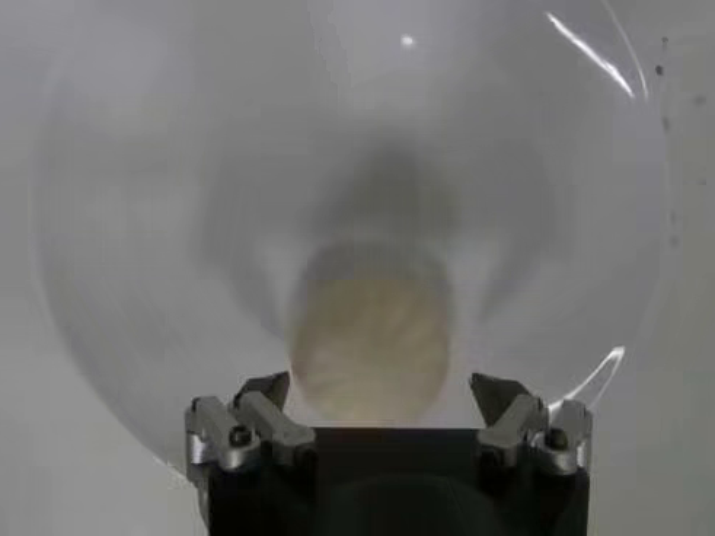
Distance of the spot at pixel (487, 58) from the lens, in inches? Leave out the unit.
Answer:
9.7
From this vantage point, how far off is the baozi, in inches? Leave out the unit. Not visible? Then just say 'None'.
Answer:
10.0
